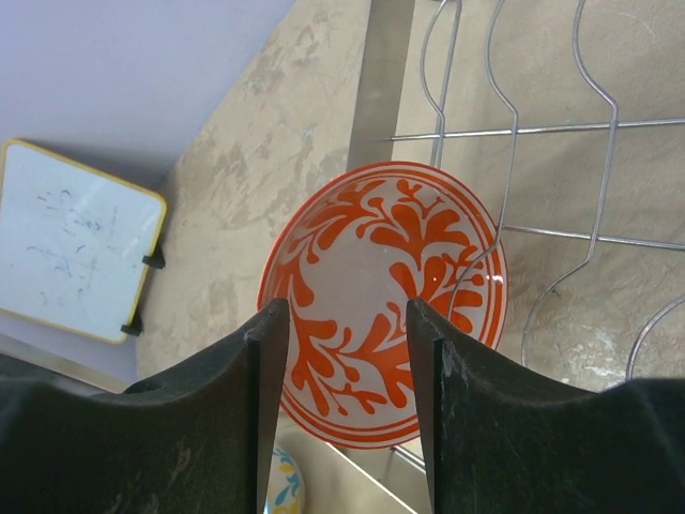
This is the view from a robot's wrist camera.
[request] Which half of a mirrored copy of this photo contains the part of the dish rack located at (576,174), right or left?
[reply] Left.
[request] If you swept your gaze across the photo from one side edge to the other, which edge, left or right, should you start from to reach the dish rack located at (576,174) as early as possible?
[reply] Right.
